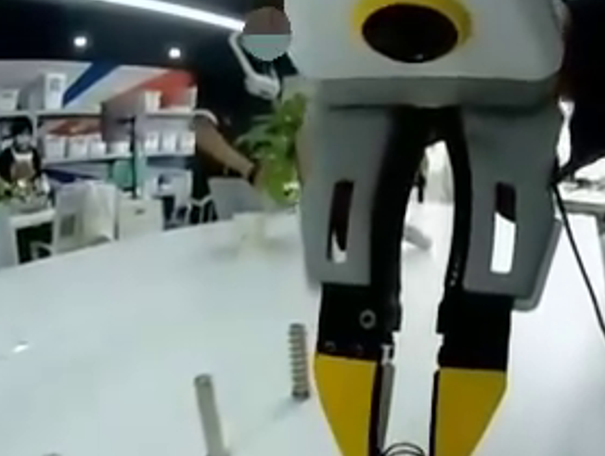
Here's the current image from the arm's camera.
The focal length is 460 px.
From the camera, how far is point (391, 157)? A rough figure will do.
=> 14 centimetres.
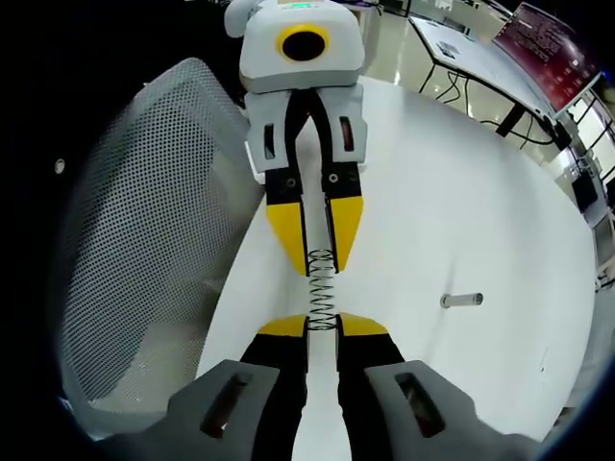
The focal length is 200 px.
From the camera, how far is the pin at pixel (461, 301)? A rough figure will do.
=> 15 centimetres.
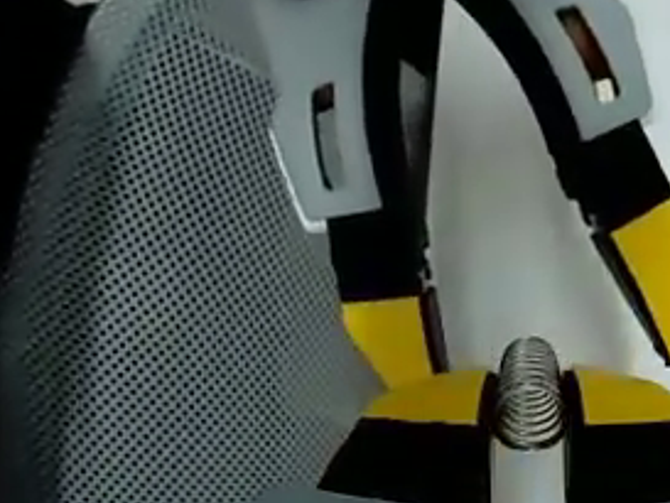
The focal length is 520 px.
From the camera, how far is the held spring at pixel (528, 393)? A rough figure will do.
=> 11 centimetres.
